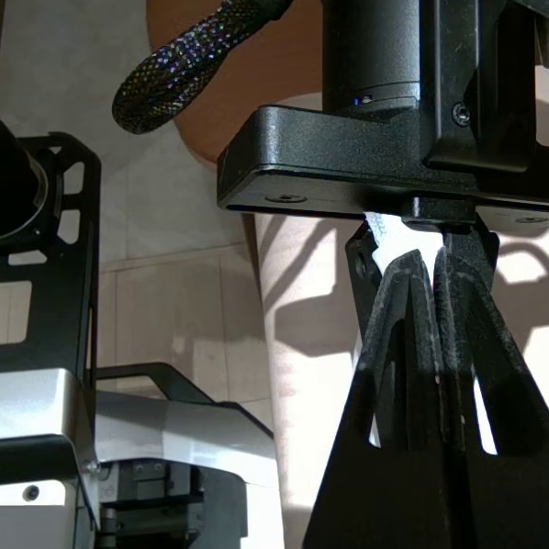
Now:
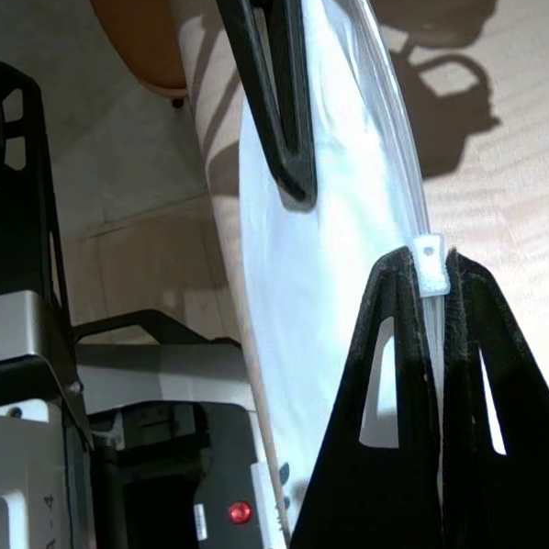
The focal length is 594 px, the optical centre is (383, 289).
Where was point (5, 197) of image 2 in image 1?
[53, 269]
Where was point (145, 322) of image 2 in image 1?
[155, 374]
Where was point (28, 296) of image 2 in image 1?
[61, 374]
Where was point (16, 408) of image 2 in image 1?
[33, 486]
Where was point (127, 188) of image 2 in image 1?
[153, 228]
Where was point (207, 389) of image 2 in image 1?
[207, 454]
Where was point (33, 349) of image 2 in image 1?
[58, 428]
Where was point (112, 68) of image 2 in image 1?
hidden
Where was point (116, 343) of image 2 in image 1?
[122, 391]
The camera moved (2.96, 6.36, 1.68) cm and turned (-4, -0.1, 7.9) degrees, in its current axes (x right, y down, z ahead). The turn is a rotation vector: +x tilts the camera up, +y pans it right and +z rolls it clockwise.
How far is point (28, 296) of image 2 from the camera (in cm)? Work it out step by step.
Match in image 1: (61, 374)
Lens distortion: small
Without the rotation = (61, 374) rotated by (4, 0.1, -7.9) degrees = (77, 375)
Shift in y = 375 - 296 = 79 px
Pixels from centre = 375 - 289 = 86 px
Depth = (focal length * move down - pixels from centre * move ahead) / shift = (594 * 6.36 - 86 * 1.68) / 79 = (3777.84 - 144.48) / 79 = 3633.36 / 79 = 46.0 cm
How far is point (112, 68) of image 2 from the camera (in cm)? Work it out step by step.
Match in image 1: hidden, so can't triangulate
Depth ≈ 137.1 cm
